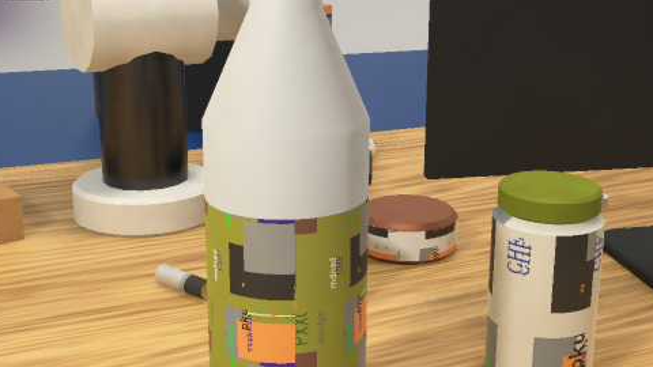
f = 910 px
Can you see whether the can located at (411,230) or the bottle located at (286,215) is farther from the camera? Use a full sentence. Of the two, the can located at (411,230) and the bottle located at (286,215), the farther is the can.
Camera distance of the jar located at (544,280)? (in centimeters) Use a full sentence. The distance between the lens and the jar located at (544,280) is 51.7 centimeters.
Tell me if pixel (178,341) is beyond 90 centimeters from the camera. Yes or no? no
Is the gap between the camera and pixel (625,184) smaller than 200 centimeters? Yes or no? yes
